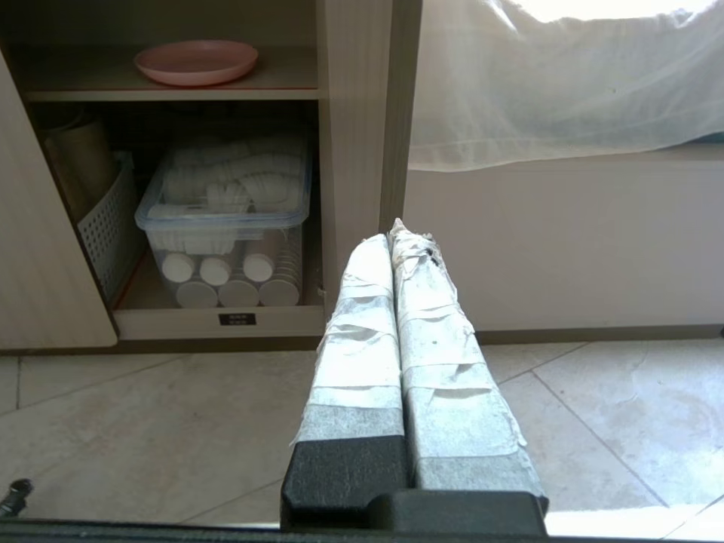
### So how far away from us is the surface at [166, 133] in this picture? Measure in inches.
44.8 inches.

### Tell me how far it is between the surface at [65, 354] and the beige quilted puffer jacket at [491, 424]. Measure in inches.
Not in frame.

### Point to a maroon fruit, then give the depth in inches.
No maroon fruit in view.

